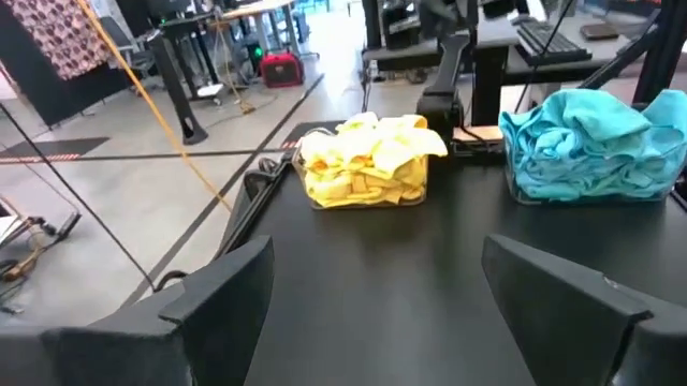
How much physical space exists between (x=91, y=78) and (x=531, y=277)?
253.15 inches

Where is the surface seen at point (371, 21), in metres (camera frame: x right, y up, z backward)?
(0.081, 0.552, -1.093)

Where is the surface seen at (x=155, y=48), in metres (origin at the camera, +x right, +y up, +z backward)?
(-1.697, 1.313, -3.060)

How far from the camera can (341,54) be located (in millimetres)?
5190

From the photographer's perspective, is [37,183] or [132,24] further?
[132,24]

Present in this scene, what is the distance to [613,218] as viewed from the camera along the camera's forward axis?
541mm

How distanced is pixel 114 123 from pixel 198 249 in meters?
3.346

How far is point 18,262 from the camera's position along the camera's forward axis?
2.055 m

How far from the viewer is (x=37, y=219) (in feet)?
7.495

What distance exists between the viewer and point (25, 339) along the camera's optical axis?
3.5cm

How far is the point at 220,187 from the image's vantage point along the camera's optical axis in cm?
257.3

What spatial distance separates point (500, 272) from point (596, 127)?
515 millimetres

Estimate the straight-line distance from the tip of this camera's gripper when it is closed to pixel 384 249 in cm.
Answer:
46.6

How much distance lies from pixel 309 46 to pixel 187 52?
1.846 m

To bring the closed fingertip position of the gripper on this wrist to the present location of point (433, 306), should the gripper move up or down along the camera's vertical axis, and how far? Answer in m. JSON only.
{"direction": "down", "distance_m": 0.127}

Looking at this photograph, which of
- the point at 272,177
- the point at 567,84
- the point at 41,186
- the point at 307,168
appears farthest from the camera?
the point at 41,186

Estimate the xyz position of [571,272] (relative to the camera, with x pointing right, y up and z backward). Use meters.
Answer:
(0.051, -0.017, -0.078)

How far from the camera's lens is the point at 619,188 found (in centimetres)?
54.8

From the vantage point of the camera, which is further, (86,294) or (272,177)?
(86,294)

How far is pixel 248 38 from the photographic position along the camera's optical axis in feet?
15.698

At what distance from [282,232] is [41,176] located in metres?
3.643

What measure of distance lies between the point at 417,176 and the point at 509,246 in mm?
529

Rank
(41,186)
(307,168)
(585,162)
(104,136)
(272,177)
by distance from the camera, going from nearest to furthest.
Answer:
(585,162) < (307,168) < (272,177) < (41,186) < (104,136)

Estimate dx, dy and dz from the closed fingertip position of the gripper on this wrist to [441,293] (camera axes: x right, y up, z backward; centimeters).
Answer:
(12.1, -11.4, -36.9)

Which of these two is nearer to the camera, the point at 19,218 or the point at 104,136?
the point at 19,218

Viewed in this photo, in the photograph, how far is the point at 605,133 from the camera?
19.03 inches

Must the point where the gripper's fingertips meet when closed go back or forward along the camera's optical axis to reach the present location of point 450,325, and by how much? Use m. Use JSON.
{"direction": "forward", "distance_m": 0.326}
